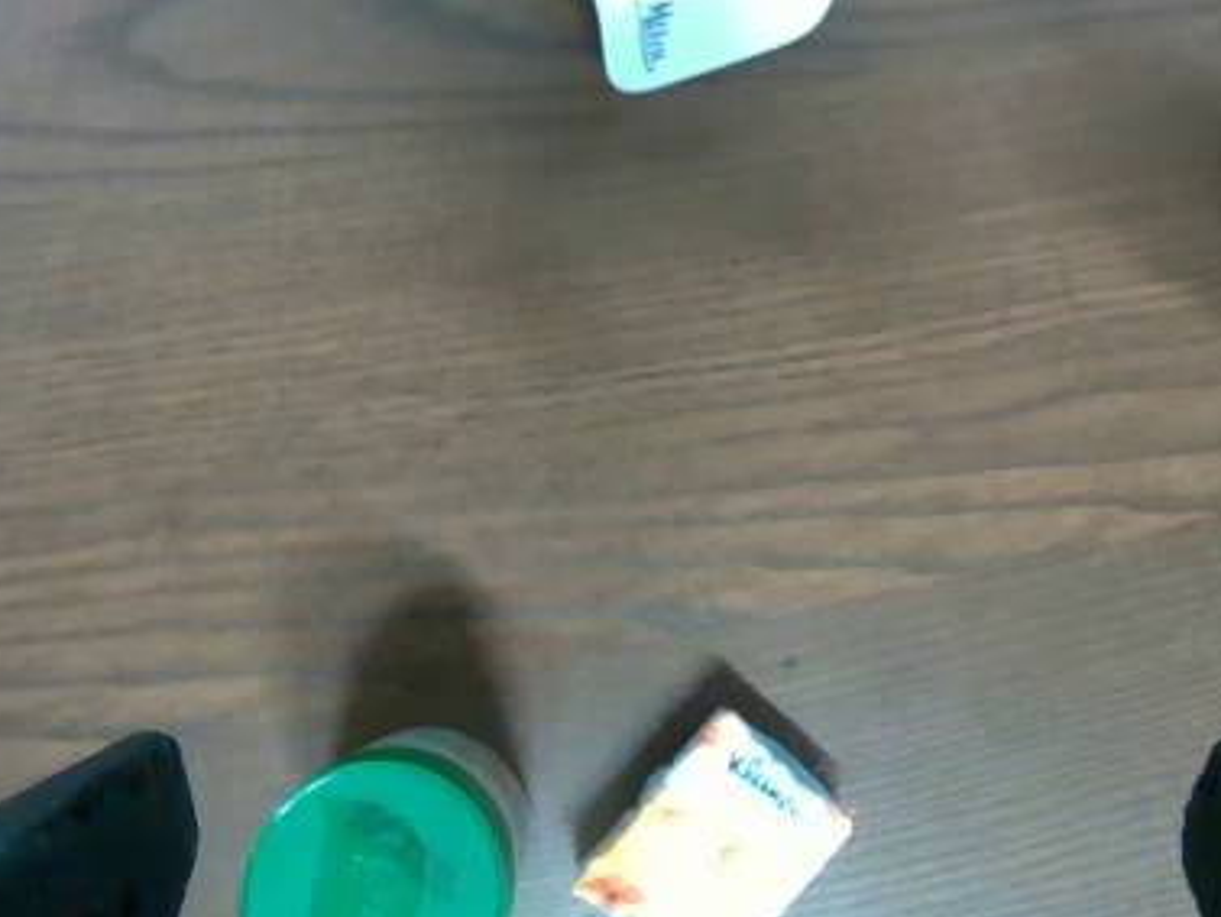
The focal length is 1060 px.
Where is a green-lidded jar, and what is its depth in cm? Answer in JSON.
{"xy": [390, 847], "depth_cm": 25.9}
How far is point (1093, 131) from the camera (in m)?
0.401
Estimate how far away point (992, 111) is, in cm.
40.0
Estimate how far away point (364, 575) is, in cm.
35.2
